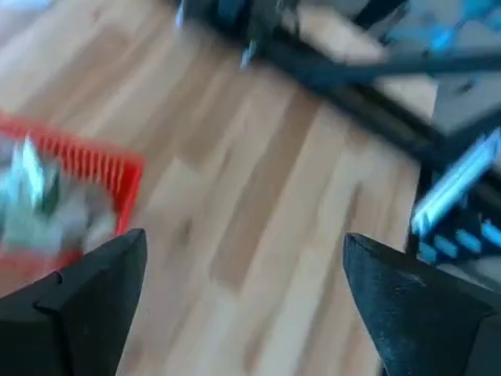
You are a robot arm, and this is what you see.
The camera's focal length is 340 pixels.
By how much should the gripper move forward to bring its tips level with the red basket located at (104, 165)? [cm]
22
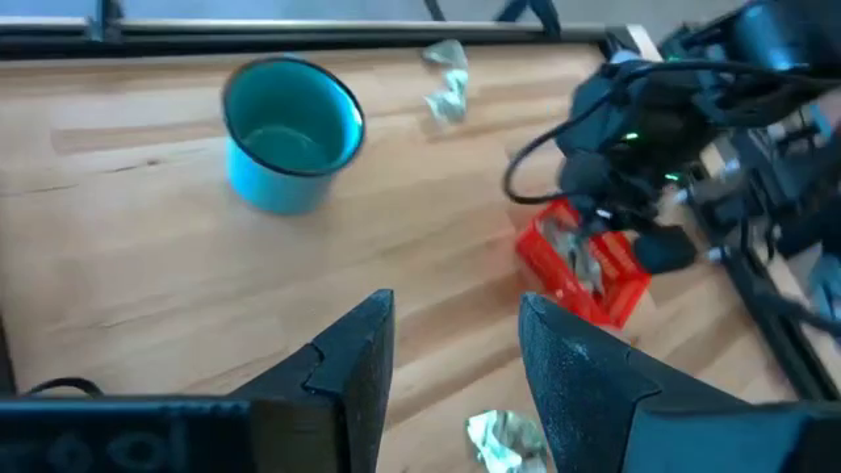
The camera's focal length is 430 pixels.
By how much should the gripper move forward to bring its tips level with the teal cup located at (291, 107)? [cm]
32
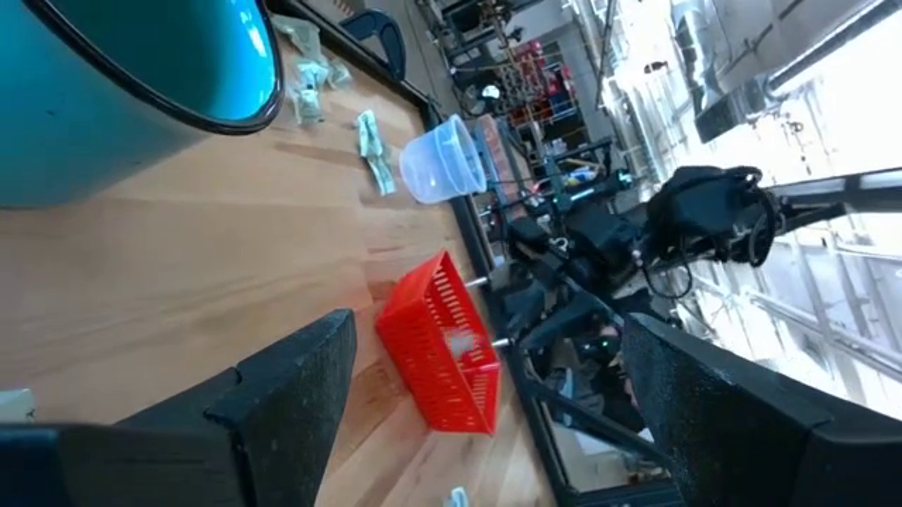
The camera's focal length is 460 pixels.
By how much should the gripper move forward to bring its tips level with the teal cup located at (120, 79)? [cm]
3
